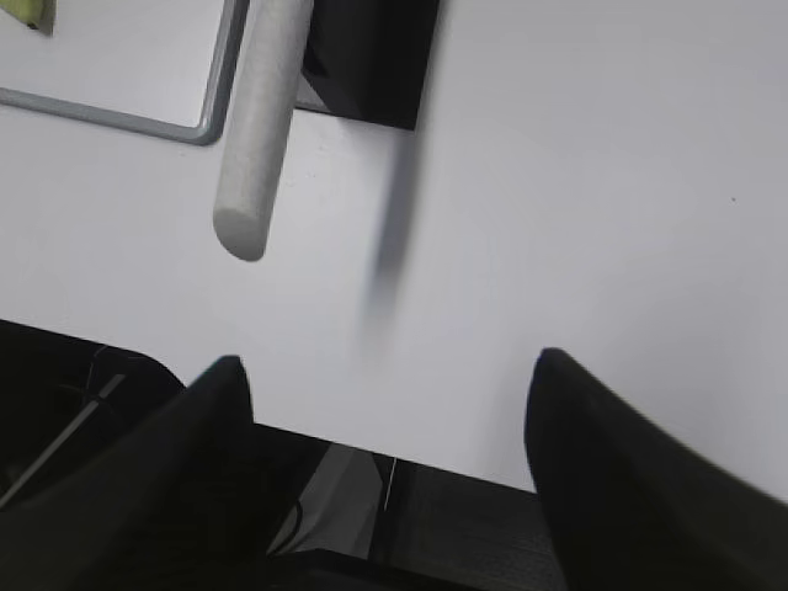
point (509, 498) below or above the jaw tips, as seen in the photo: Below
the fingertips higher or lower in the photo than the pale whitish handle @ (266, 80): Lower
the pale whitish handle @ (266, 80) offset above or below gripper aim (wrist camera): Up 4.7 centimeters
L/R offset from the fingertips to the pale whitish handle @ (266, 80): Left 4.0 centimeters
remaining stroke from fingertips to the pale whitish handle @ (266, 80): 11.8 centimeters
